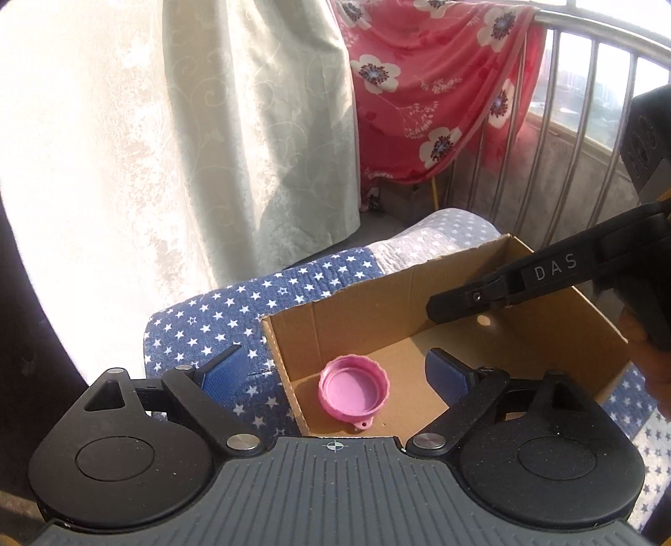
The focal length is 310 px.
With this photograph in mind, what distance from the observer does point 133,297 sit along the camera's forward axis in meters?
0.36

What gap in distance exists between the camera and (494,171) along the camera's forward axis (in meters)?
1.15

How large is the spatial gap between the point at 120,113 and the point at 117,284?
0.675 feet

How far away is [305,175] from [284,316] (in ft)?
2.67

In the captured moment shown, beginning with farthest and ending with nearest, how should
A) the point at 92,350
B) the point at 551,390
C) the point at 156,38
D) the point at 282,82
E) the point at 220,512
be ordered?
the point at 282,82
the point at 156,38
the point at 92,350
the point at 551,390
the point at 220,512

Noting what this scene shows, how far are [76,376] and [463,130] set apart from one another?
128.1 centimetres

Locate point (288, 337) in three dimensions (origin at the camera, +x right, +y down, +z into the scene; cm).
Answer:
(-4.5, 5.7, 28.7)

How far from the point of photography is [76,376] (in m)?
0.17

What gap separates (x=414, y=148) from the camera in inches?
47.54

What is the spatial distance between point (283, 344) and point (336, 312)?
59 millimetres

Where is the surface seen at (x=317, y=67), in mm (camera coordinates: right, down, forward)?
(-57, -628, 794)

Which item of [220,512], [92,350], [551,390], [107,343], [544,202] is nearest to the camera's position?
[220,512]

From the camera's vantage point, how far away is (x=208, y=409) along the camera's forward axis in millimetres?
71

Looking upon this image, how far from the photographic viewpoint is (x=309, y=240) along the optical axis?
115.3 cm

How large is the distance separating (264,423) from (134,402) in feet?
0.78

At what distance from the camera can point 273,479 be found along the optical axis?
4.9 centimetres

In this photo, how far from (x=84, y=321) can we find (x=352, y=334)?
260 mm

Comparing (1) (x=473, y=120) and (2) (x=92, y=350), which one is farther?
(1) (x=473, y=120)

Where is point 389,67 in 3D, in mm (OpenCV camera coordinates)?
(224, -873, 1094)

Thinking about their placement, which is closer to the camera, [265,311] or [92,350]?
[92,350]

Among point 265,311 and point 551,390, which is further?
point 265,311

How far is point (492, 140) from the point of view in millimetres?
1093

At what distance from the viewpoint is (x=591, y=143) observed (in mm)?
691
